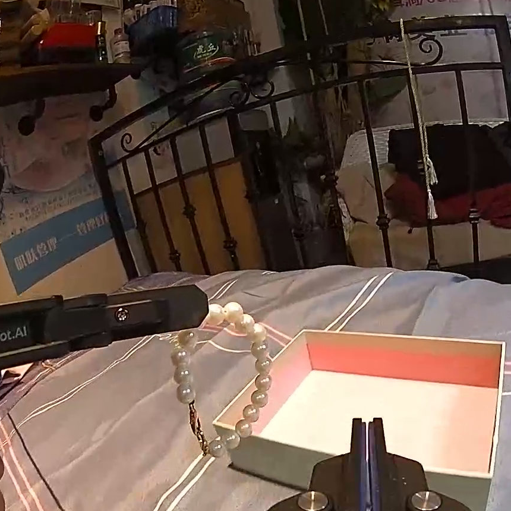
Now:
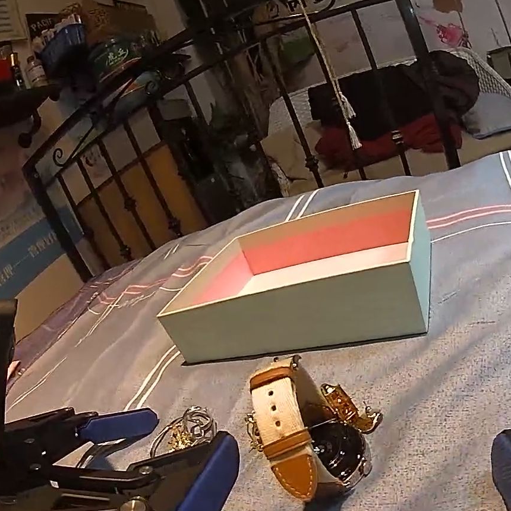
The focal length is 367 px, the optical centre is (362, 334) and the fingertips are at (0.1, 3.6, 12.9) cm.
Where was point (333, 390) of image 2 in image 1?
out of view
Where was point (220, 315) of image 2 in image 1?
[279, 450]
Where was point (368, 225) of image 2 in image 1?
[447, 363]
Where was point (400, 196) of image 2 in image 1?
[487, 343]
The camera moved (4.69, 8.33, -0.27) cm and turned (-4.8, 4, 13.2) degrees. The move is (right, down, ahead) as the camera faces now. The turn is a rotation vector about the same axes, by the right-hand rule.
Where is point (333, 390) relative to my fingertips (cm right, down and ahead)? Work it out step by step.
Match in image 1: out of view, so can't triangulate
Depth ~ 17.0 cm
Right of the camera = (x - centre x) * depth / focal length = (333 - 362) * 17.0 / 367 = -1.3 cm
Down from the camera = (y - centre y) * depth / focal length = (390 - 334) * 17.0 / 367 = 2.6 cm
Offset = (right, down, depth) - fingertips = (-1.3, 2.6, 17.0) - (0.1, 3.6, 12.9) = (-1.4, -1.0, 4.1) cm
Between the fingers? no
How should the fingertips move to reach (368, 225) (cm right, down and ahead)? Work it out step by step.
Match in image 1: (447, 363)
Lens distortion: small
Corrected for the turn = (447, 363) rotated by (4.8, -4, -13.2) degrees = (421, 315)
Shift in y = 315 - 225 = 90 px
Pixels from centre = 315 - 334 = -19 px
Depth = (focal length * move down - pixels from centre * move ahead) / shift = (367 * 8.33 - (-19) * (-0.27)) / 90 = (3057.11 - 5.13) / 90 = 3051.98 / 90 = 33.9 cm
Right of the camera ~ 0.5 cm
Down from the camera ~ -10.3 cm
Offset = (right, down, depth) - fingertips = (0.5, -10.3, 33.9) - (0.1, 3.6, 12.9) = (0.4, -13.9, 21.0) cm
Between the fingers? no
